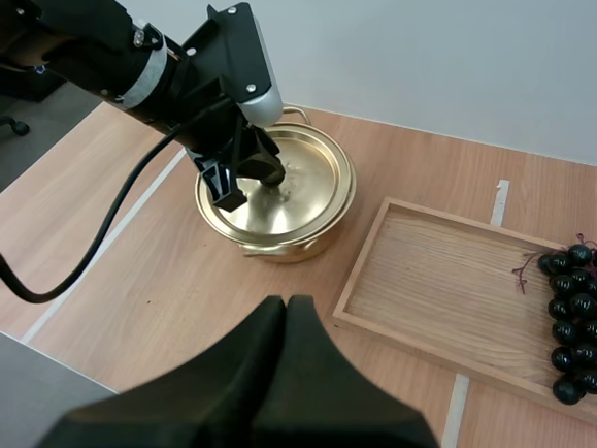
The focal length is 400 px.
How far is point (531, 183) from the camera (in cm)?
49.9
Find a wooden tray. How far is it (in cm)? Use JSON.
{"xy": [431, 288], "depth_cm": 41.7}
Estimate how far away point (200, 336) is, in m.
0.420
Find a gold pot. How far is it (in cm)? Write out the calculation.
Position in the image: (287, 221)
Edges: (229, 238), (341, 148)
Span in pixels = √((341 − 229)² + (238 − 148)²) = 144 px
True span ≈ 16.2 cm
Depth = focal length × true span / span in pixels = 400 × 16.2 / 144 = 45.0 cm
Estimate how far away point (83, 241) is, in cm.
51.3
